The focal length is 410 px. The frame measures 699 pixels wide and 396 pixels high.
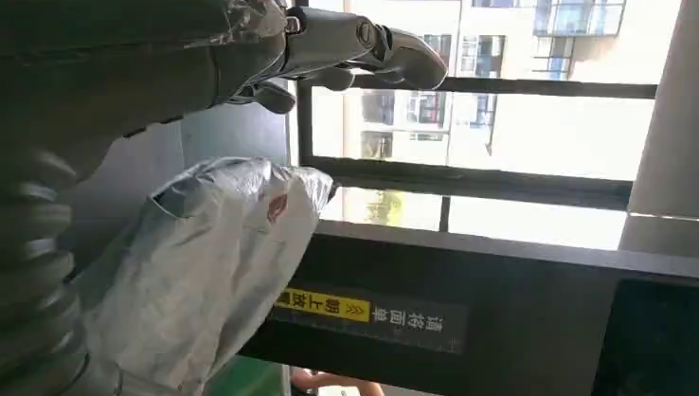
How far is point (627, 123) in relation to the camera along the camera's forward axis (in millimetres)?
2094

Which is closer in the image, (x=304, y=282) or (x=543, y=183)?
(x=304, y=282)

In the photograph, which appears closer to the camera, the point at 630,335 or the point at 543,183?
the point at 630,335

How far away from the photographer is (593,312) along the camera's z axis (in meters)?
0.304

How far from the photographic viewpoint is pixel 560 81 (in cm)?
214.1

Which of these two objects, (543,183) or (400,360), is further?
(543,183)

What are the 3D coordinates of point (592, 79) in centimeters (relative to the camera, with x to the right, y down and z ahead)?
(127.5, -62.5, 210.3)

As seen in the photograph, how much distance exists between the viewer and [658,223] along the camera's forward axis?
1.853 m

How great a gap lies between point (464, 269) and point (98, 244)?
0.282 metres

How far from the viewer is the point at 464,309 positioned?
1.078ft

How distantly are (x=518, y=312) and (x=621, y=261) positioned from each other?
85 mm

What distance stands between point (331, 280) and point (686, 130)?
210.8cm

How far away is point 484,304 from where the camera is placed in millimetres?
323

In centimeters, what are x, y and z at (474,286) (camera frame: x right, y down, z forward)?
(9.8, 7.0, 32.1)

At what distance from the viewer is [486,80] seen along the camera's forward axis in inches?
87.50

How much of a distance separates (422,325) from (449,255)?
0.068m

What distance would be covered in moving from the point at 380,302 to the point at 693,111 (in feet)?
6.903

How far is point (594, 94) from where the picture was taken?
209.9 centimetres

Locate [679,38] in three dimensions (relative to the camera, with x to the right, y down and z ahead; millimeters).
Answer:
(1437, -696, 1738)

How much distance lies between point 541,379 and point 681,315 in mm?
111

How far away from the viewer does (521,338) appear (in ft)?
1.061
